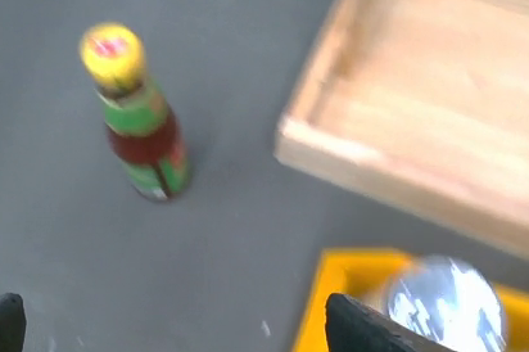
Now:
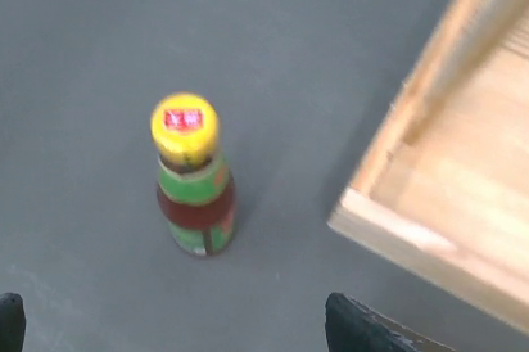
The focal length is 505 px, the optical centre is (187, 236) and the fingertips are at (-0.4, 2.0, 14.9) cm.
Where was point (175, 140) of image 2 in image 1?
[104, 65]
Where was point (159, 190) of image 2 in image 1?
[107, 129]
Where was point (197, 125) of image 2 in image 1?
[123, 50]
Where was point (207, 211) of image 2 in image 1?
[152, 142]
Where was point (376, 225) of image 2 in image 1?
[315, 148]
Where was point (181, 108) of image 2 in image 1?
[107, 37]
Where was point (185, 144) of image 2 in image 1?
[114, 67]
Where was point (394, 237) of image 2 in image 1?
[333, 156]
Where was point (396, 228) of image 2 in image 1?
[333, 147]
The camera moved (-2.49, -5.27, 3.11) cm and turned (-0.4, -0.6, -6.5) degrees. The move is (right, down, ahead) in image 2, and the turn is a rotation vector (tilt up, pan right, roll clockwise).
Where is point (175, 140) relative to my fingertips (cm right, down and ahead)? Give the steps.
Same point in image 1: (104, 65)
Lens distortion: small
With the camera's turn undone = (104, 65) rotated by (0.4, 0.6, 6.5) degrees = (129, 53)
Disparity in y = 53 − 140 = -87 px
Pixels from centre = 53 − 236 = -183 px
Depth = (focal length × move down − pixels from centre × move ahead) / disparity = (505 × (-5.27) − (-183) × 3.11) / (-87) = (-2661.35 − (-569.13)) / (-87) = -2092.22 / (-87) = 24.0 cm
Right of the camera = (x − centre x) × depth / focal length = (175 − 187) × 24.0 / 505 = -0.6 cm
Down from the camera = (y − centre y) × depth / focal length = (140 − 236) × 24.0 / 505 = -4.6 cm
Offset = (right, down, depth) − fingertips = (-0.6, -4.6, 24.0) − (-0.4, 2.0, 14.9) = (-0.2, -6.6, 9.1) cm
Between the fingers? no
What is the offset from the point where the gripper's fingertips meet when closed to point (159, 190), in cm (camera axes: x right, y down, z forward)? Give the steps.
Same point in image 1: (107, 129)
Lens distortion: small
With the camera's turn undone = (107, 129) rotated by (0.4, 0.6, 6.5) degrees = (125, 117)
Disparity in y = 117 − 190 = -73 px
Pixels from centre = 117 − 236 = -119 px
Depth = (focal length × move down − pixels from centre × move ahead) / disparity = (505 × (-5.27) − (-119) × 3.11) / (-73) = (-2661.35 − (-370.09)) / (-73) = -2291.26 / (-73) = 31.4 cm
Right of the camera = (x − centre x) × depth / focal length = (159 − 187) × 31.4 / 505 = -1.7 cm
Down from the camera = (y − centre y) × depth / focal length = (190 − 236) × 31.4 / 505 = -2.9 cm
Offset = (right, down, depth) − fingertips = (-1.7, -2.9, 31.4) − (-0.4, 2.0, 14.9) = (-1.3, -4.9, 16.5) cm
Between the fingers? no
